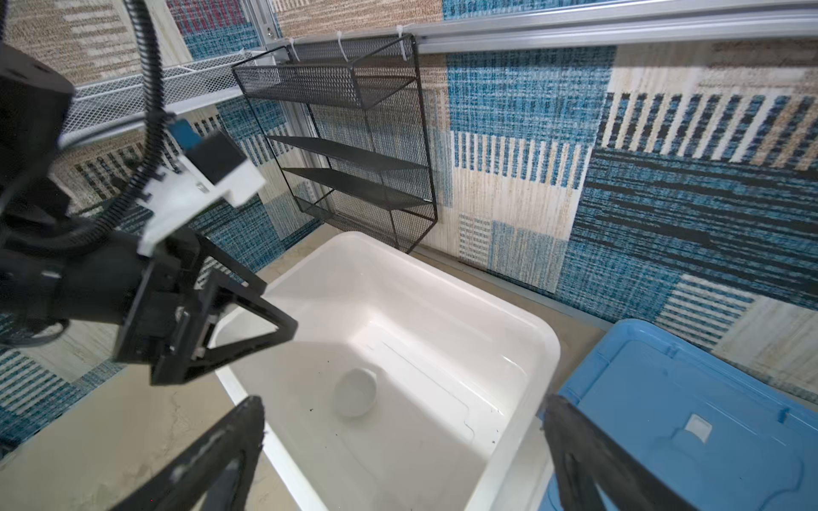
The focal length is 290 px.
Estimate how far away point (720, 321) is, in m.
0.384
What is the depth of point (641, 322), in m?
0.427
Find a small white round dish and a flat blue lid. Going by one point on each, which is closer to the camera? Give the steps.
Small white round dish: pixel (354, 392), depth ≈ 43.1 cm
Flat blue lid: pixel (686, 420), depth ≈ 34.4 cm
Comparison: 34.4 < 43.1
Answer: flat blue lid
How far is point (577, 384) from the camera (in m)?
0.390
